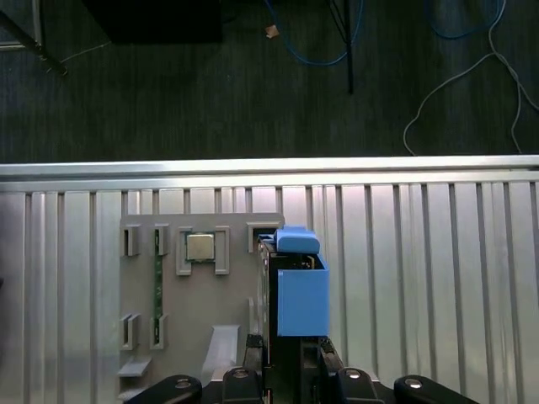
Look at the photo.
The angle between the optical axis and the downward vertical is 6 deg.
